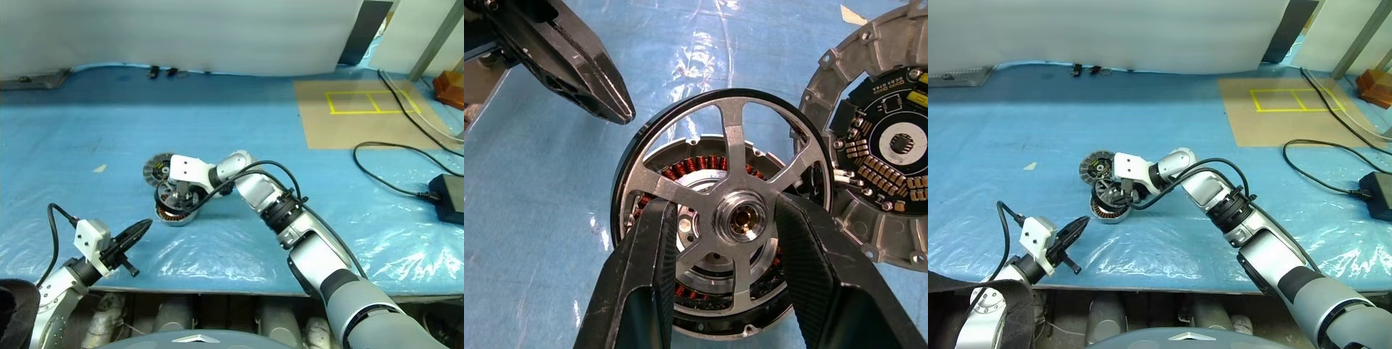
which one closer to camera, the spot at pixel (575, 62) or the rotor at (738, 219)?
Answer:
rotor at (738, 219)
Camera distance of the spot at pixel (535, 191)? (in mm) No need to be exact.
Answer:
171
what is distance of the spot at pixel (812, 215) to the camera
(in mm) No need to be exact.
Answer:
77
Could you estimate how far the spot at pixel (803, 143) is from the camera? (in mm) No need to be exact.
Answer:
100
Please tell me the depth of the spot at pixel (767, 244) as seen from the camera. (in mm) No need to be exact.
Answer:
121
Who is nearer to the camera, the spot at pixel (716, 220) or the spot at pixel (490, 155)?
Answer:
spot at pixel (716, 220)
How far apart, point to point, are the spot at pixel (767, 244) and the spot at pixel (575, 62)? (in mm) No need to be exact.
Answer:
113
